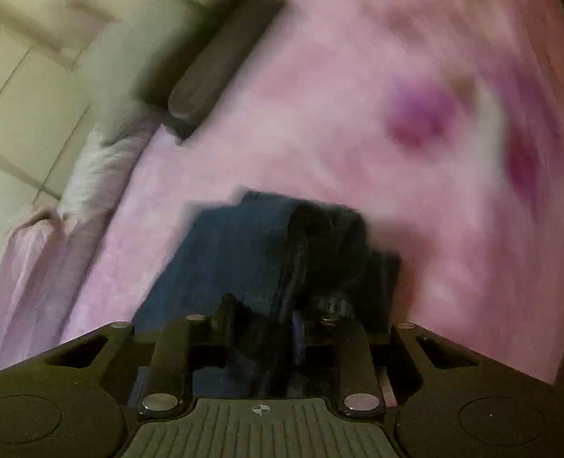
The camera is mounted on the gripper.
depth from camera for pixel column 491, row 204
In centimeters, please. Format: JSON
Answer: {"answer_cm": 15.7}
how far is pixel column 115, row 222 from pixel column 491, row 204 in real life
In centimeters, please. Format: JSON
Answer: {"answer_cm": 76.7}
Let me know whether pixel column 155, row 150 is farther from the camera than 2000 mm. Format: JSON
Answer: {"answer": false}
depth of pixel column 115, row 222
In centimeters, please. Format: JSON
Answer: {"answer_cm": 73.5}
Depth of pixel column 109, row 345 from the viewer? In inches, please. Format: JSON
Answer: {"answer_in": 2.9}
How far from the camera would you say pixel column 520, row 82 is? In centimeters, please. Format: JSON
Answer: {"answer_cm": 17.0}
